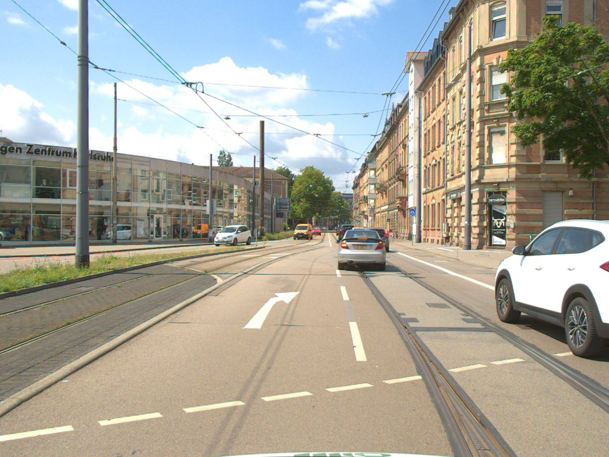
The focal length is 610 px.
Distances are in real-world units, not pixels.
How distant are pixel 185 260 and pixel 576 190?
22.9m

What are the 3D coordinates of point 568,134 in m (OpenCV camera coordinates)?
(12.23, -4.14, 28.35)

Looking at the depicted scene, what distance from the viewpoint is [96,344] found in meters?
8.09

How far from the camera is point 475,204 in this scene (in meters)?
38.1

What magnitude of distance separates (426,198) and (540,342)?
50.5 meters

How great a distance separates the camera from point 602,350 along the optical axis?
7160 mm

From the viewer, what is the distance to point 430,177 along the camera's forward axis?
182ft

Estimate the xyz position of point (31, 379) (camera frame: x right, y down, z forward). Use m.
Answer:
(-2.74, 1.44, 6.19)

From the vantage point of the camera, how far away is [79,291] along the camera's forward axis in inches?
581

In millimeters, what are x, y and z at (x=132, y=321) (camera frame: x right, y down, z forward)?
(-2817, 1451, 10096)

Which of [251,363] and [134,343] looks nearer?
[251,363]

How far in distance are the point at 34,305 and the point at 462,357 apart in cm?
849

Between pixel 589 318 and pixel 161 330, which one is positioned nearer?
pixel 589 318

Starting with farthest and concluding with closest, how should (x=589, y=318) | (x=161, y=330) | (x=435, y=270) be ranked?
(x=435, y=270) > (x=161, y=330) > (x=589, y=318)

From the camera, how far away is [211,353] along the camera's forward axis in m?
7.50

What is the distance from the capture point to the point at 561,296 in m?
8.27

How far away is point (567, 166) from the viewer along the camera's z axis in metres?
35.4

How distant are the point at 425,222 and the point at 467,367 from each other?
52.3 metres

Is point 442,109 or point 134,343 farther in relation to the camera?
point 442,109

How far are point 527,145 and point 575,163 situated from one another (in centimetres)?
273

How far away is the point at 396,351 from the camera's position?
792 centimetres

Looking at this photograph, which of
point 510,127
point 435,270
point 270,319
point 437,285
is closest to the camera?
point 270,319

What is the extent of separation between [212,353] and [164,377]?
1165 millimetres
